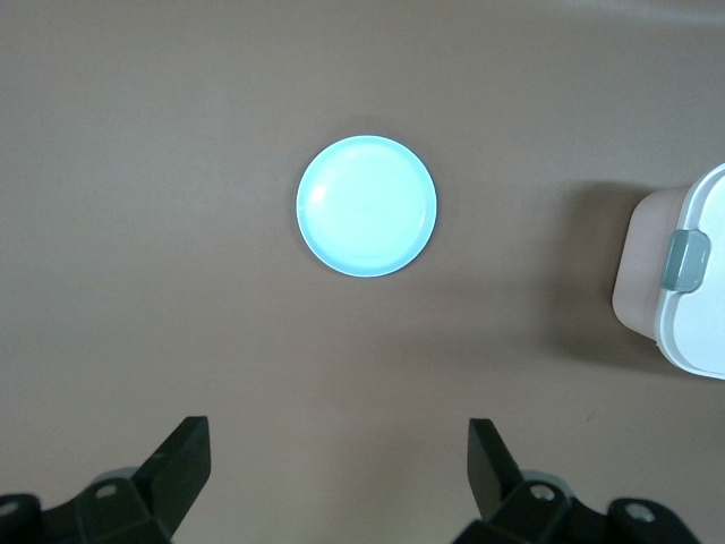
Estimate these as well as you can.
how wide would u say the light blue plate near x=366, y=195 is
(Unit: m) Leave out the unit. Answer: 0.186
What distance is the light blue plate near x=366, y=195 from the camera at in m? Leave out the unit. Answer: 0.593
